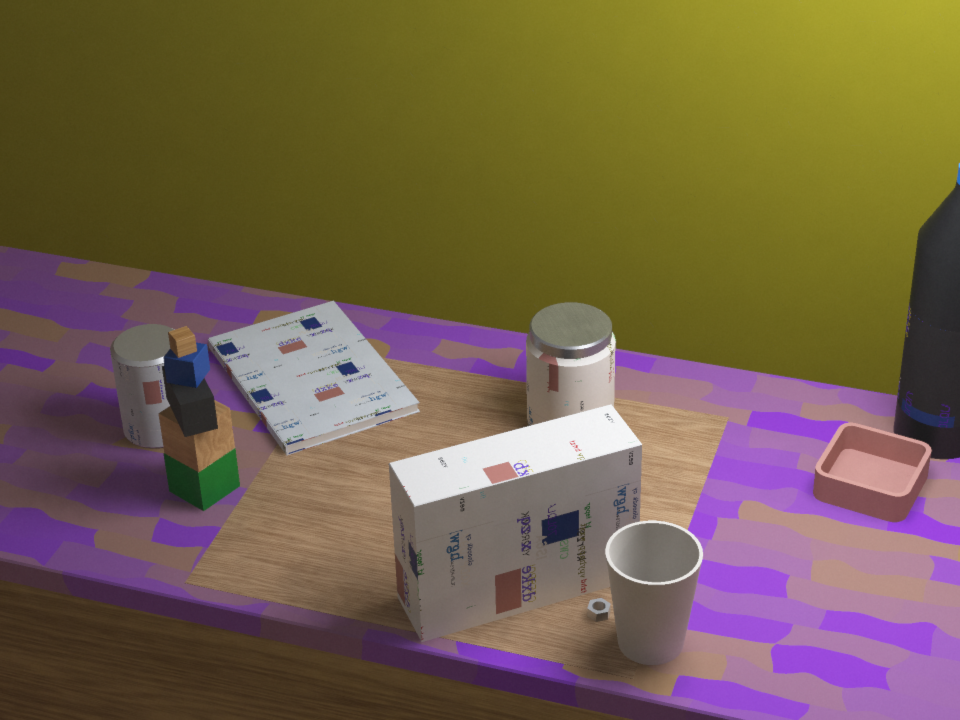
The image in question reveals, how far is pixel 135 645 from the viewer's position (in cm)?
264.9

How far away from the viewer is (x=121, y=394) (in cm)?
192.5

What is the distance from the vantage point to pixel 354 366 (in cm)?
204.2

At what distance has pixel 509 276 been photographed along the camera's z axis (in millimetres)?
2376

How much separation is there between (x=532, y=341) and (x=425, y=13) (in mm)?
504

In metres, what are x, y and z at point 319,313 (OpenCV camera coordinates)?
(-0.180, -0.052, 2.128)

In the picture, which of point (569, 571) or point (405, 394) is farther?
point (405, 394)

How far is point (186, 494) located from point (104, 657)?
0.84 meters

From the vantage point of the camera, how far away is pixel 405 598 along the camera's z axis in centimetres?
173.1

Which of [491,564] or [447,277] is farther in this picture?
[447,277]

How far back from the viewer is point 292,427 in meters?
1.96

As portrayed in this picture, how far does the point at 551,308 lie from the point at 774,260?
16.64 inches

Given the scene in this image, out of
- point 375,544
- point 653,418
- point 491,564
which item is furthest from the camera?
point 653,418

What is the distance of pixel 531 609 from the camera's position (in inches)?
68.54

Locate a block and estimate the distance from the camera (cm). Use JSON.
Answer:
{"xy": [192, 407], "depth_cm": 179.1}

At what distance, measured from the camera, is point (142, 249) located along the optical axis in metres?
2.54

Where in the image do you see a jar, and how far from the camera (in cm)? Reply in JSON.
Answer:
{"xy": [569, 362], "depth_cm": 187.7}

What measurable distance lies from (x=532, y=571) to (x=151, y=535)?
1.272 ft

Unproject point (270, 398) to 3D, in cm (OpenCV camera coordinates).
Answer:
(-22.0, 4.0, 199.9)
